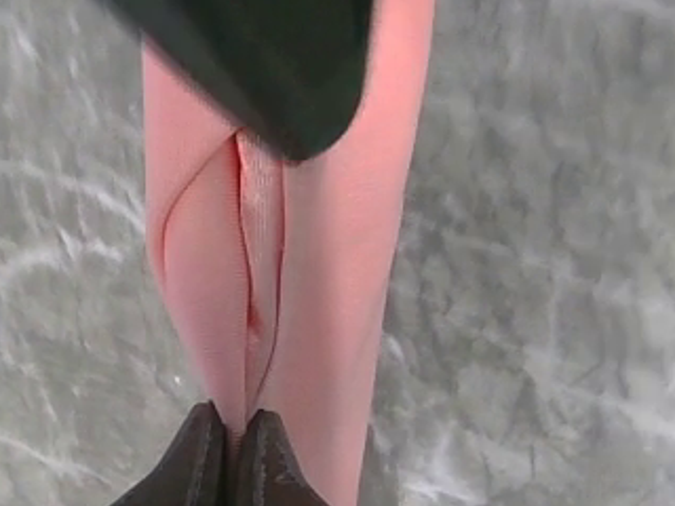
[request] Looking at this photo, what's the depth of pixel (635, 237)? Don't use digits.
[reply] twenty-three centimetres
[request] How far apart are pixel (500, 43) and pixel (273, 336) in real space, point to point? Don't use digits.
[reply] thirteen centimetres
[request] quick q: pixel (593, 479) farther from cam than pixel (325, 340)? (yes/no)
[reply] yes
